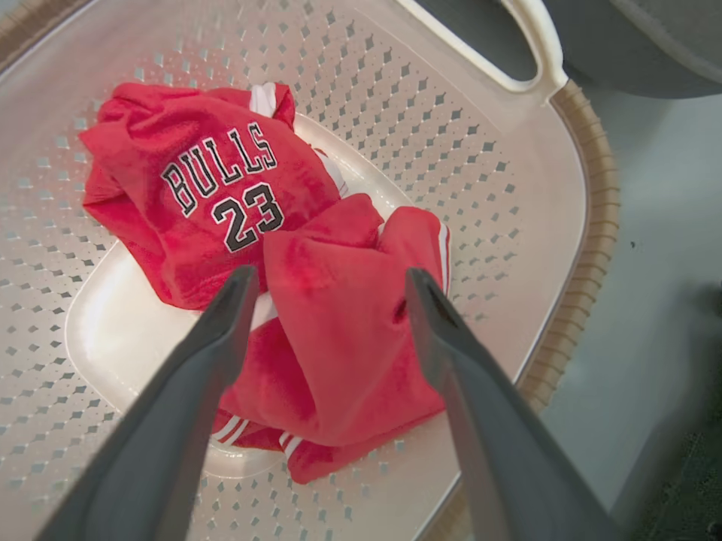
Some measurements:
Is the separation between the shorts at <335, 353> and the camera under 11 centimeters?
No.
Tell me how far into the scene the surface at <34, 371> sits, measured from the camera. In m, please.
0.175
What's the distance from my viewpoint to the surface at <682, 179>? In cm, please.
39.2
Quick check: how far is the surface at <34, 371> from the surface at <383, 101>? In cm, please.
25.3
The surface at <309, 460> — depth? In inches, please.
7.9
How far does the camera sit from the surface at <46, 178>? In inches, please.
5.9
